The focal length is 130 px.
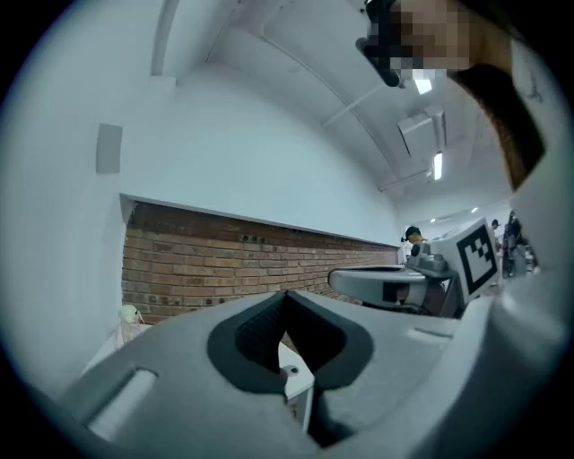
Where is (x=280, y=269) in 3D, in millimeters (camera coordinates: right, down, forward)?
(-51, 328, 1033)

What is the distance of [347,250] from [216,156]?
1.743 metres

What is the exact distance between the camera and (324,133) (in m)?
1.773

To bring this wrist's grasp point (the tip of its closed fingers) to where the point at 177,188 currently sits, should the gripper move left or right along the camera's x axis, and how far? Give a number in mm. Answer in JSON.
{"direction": "left", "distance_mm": 577}

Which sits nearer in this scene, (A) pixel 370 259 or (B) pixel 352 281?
(B) pixel 352 281

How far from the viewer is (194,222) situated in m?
0.733

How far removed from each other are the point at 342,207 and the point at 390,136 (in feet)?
7.358

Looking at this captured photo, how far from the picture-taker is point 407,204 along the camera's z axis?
3.511 metres

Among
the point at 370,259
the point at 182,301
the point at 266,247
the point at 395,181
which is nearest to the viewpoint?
the point at 182,301

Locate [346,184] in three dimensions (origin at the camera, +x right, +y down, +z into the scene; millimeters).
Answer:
(848, -618, 1789)

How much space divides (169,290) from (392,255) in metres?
4.550

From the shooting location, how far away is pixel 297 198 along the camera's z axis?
43.40 inches

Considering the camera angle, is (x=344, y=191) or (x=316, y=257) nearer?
(x=316, y=257)

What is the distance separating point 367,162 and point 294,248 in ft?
9.438

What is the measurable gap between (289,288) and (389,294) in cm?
101.9

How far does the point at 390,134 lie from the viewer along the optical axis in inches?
79.58

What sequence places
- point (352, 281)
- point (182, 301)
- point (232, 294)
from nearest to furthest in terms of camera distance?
point (352, 281)
point (182, 301)
point (232, 294)

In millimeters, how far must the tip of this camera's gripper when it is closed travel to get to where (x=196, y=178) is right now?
810

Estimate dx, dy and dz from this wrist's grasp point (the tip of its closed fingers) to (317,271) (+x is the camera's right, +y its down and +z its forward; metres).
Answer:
(0.298, 0.377, 1.174)

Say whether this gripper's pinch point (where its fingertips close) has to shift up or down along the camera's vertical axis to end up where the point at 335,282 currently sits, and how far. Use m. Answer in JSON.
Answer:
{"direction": "down", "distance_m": 0.020}

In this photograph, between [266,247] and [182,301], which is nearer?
[182,301]

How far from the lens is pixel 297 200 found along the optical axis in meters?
1.098

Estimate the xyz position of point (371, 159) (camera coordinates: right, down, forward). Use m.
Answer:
(1.905, -1.542, 2.571)

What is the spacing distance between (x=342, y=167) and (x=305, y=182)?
3.326ft

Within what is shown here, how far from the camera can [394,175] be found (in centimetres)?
290.2

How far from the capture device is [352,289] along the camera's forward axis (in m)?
0.150

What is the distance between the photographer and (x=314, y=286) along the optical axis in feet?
3.976
